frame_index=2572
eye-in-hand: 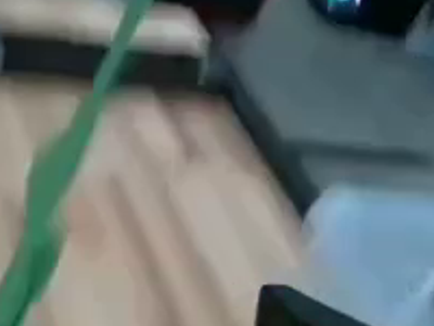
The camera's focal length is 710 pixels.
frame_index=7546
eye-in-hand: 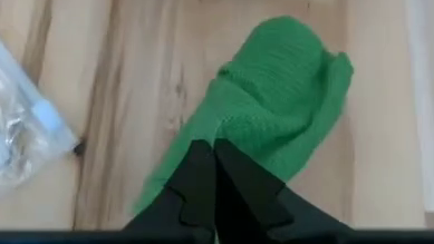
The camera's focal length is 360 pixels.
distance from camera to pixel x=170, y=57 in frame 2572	0.866 meters.
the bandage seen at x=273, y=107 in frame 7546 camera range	0.137 meters.
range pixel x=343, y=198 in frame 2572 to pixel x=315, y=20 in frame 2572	3.165 meters.
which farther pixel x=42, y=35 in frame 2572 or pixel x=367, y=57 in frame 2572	Pixel x=367, y=57 in frame 2572.
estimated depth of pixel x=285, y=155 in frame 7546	0.139 meters.
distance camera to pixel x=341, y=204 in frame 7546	0.178 meters.
